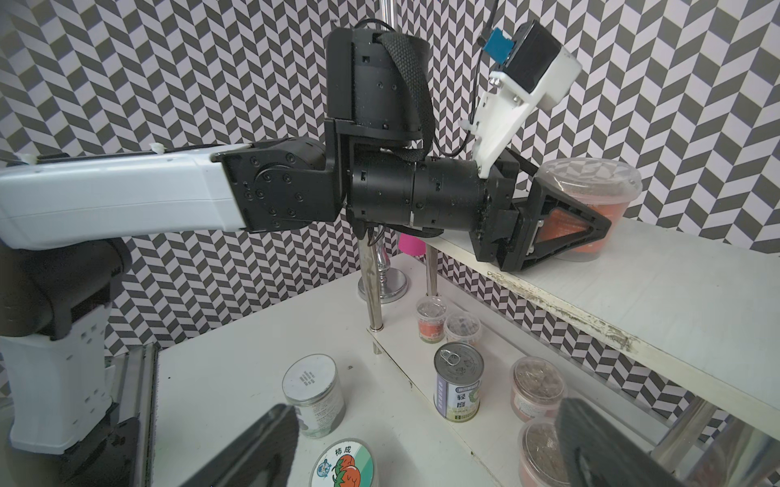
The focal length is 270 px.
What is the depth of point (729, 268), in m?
0.229
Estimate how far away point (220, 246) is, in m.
0.662
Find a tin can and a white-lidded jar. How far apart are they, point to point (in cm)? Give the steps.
Tin can: at (459, 364), depth ≈ 40.4 cm
White-lidded jar: at (537, 379), depth ≈ 39.9 cm
Difference in the image plane ≈ 11.5 cm
Depth difference = 40.4 - 39.9 = 0.5 cm
Straight-line distance = √(difference in the image plane² + depth difference²) = √(11.5² + 0.5²) = 11.5 cm
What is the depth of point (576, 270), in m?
0.232
